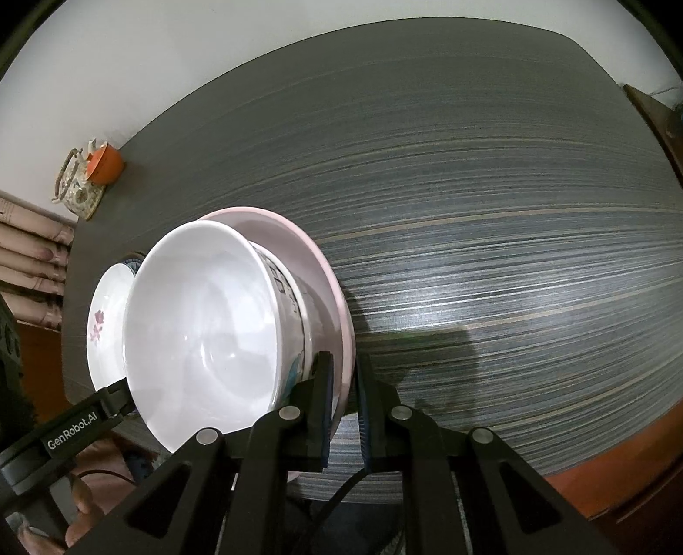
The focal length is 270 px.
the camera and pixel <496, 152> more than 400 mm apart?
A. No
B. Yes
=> A
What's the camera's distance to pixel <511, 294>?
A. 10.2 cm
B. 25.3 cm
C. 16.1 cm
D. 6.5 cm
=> C
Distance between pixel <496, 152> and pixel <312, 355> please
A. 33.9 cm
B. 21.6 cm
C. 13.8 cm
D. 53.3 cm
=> B
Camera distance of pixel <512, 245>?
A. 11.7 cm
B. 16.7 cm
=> B
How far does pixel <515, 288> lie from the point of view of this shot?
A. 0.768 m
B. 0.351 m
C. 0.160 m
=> C
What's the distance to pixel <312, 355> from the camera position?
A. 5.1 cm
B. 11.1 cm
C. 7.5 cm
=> B
